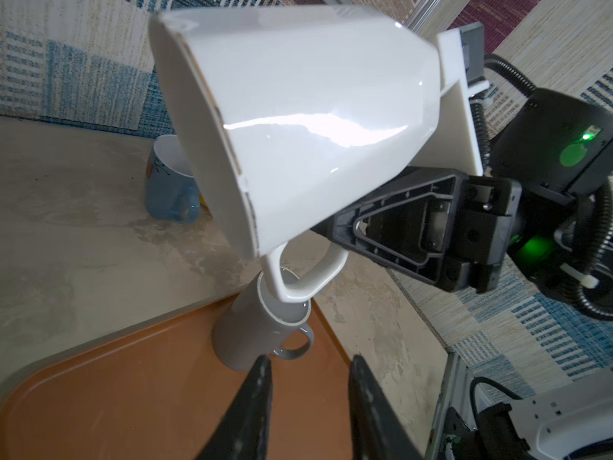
Suppose the blue mug seen at (170, 187) and the white mug seen at (300, 91) were aligned directly in front of the lens, one behind the other. Which would hide the other, the white mug seen at (300, 91) or the blue mug seen at (170, 187)? Answer: The white mug.
Which side of the blue mug seen at (170, 187), right or left, should a spoon go if it must sit between the blue mug seen at (170, 187) and the white mug seen at (300, 91) in the picture? Answer: Right.
Could the gripper sweep through the whole left half of the photo and hit the blue mug seen at (170, 187)? Answer: Yes.
